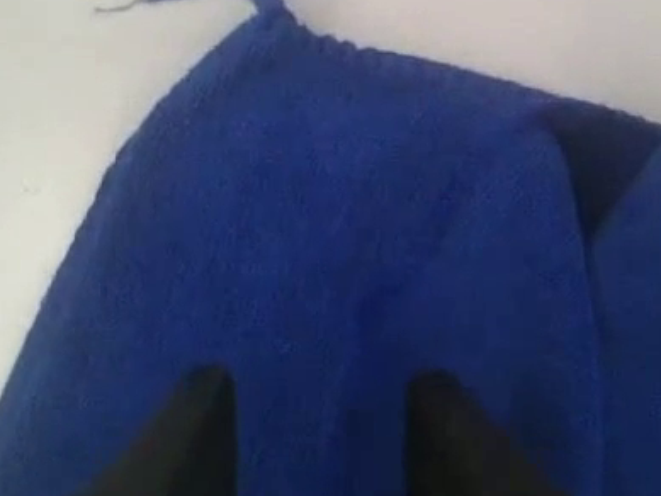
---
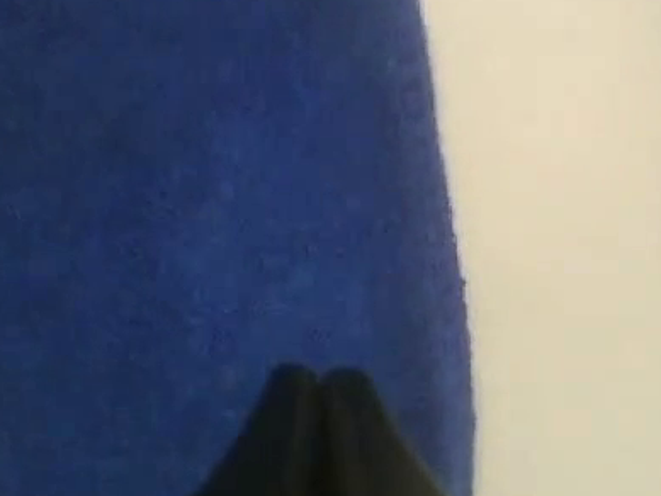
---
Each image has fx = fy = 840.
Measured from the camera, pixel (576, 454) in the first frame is 14.8 centimetres away.
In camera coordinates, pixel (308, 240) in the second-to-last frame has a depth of 17.1 centimetres.
